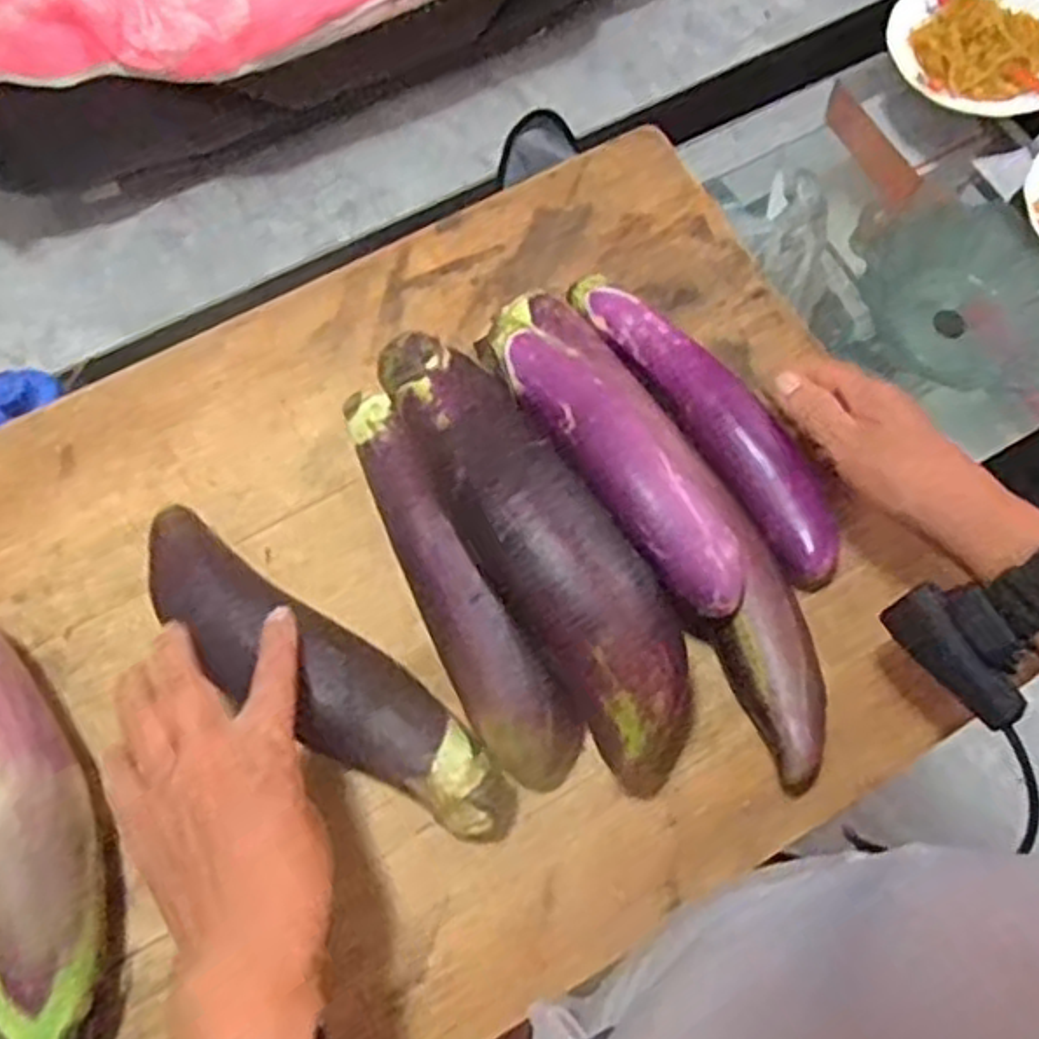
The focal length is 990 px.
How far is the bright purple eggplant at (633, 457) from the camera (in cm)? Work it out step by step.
Edges: (510, 304), (743, 603)
Physical span ≈ 19.8 cm
Apparent span = √((743 - 510)² + (603 - 304)²) = 379 px
Depth = focal length × physical span / apparent span = 990 × 19.8 / 379 = 51.7 cm
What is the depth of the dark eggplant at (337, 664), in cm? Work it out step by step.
Edges: (146, 558), (508, 826)
Physical span ≈ 23.4 cm
Apparent span = √((508 - 146)² + (826 - 558)²) = 450 px
Depth = focal length × physical span / apparent span = 990 × 23.4 / 450 = 51.5 cm
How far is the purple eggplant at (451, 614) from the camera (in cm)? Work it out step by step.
Edges: (344, 407), (564, 781)
Physical span ≈ 23.1 cm
Apparent span = √((564 - 344)² + (781 - 407)²) = 434 px
Depth = focal length × physical span / apparent span = 990 × 23.1 / 434 = 52.7 cm
